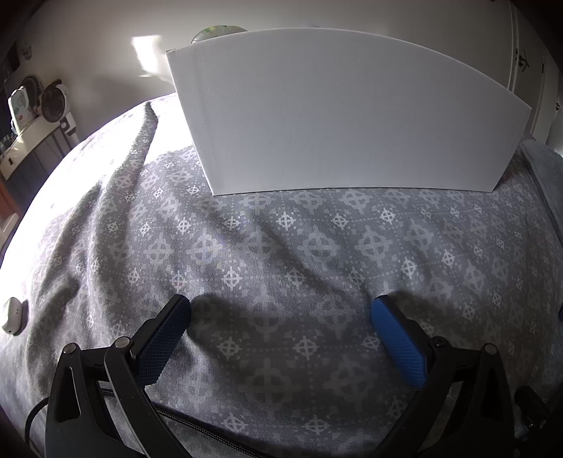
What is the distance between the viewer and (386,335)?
88 mm

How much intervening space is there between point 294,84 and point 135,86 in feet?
3.763

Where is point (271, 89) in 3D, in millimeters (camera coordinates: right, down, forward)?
(-6, -69, 89)

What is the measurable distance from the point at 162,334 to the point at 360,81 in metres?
0.153

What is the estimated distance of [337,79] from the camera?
8.3cm

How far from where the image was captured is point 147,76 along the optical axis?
0.670m

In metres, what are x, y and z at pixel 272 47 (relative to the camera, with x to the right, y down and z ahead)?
(-0.005, -0.081, 0.070)

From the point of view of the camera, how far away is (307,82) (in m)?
0.085

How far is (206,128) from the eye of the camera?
0.346 ft

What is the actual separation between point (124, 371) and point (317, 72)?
14.7 centimetres

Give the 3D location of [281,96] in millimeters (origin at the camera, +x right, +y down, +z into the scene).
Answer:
(-1, -66, 92)

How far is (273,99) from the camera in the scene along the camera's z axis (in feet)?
0.306

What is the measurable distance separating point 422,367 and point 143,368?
0.339 ft

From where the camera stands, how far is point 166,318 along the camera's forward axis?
0.085 metres

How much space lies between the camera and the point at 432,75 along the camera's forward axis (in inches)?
2.81

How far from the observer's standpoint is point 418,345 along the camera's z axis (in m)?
0.061
